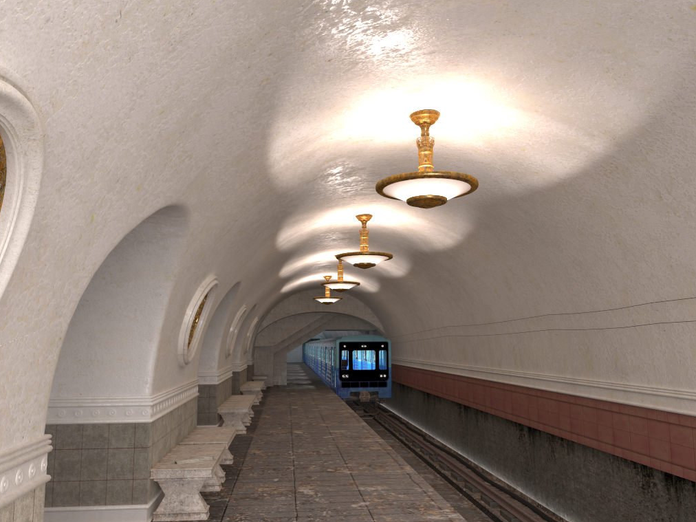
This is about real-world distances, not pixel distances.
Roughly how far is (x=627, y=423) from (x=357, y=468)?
3602 mm

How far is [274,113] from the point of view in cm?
481

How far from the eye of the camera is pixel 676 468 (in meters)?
6.65

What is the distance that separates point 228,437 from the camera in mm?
8163

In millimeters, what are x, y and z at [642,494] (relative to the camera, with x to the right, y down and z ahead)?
(3591, 2847, 7454)

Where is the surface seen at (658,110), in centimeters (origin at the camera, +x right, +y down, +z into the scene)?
(248, -120, 488)

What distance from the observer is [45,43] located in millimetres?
2162

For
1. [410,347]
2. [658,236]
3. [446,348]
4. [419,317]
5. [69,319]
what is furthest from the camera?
[410,347]

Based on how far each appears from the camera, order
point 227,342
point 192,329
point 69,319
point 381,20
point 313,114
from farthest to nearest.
point 227,342, point 192,329, point 313,114, point 381,20, point 69,319

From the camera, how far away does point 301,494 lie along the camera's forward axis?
280 inches

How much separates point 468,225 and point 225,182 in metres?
5.25

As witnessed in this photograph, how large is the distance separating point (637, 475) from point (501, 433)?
4.85 m

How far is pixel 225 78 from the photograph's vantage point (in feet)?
12.1

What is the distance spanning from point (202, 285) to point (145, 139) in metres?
4.25

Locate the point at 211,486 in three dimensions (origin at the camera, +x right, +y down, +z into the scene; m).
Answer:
(-1.63, 2.70, 7.30)

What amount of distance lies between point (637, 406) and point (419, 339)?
11.8 metres

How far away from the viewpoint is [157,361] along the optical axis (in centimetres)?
631

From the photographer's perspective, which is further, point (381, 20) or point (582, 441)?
point (582, 441)

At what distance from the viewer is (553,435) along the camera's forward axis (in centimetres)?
991

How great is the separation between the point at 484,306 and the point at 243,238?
5894mm

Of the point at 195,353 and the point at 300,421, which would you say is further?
the point at 300,421

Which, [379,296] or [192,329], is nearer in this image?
[192,329]

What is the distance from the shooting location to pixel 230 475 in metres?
8.17
